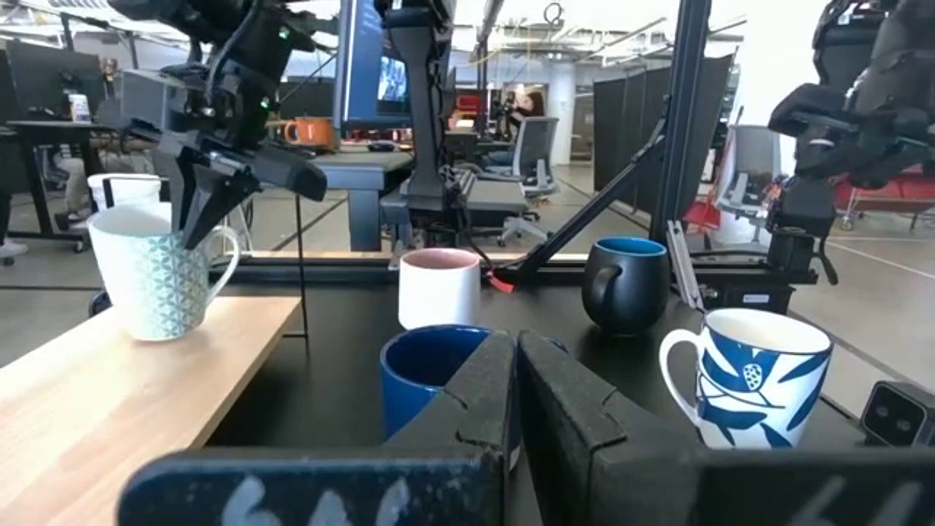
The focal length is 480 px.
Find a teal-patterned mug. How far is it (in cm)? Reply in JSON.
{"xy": [154, 272], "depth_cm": 40.2}
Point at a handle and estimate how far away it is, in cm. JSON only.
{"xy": [680, 335], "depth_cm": 37.7}
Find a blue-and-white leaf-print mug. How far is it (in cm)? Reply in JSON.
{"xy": [764, 351], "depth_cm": 31.2}
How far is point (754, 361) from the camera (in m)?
0.317
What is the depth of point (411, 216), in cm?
73.3
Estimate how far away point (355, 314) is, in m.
0.640
